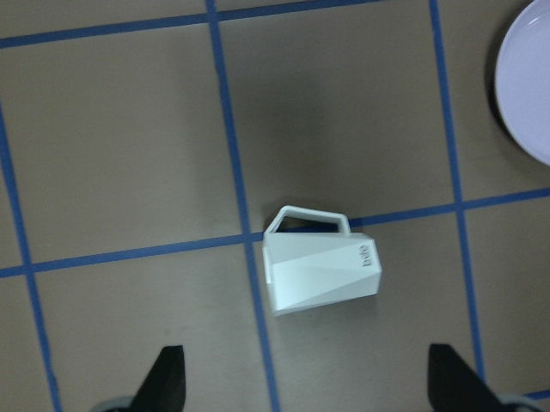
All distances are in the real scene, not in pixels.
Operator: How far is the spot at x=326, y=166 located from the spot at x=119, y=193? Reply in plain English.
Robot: Straight-line distance, the spot at x=326, y=166 to the spot at x=119, y=193: 22.5 centimeters.
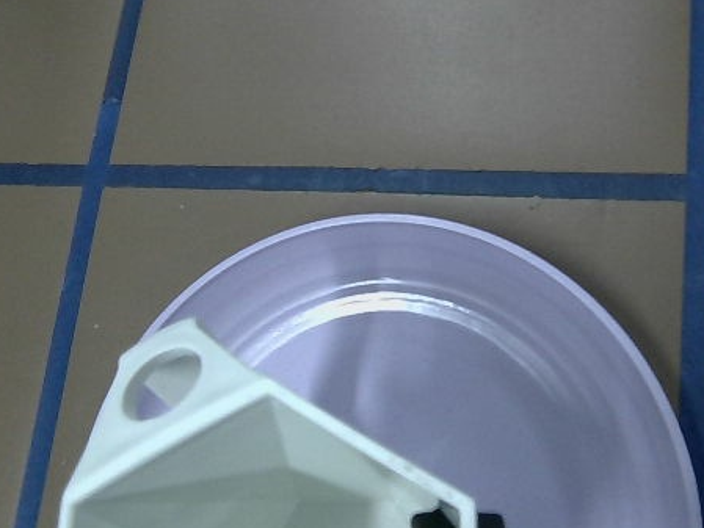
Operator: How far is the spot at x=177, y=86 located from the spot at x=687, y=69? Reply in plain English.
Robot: Straight-line distance, the spot at x=177, y=86 to the spot at x=687, y=69: 20.2 centimeters.
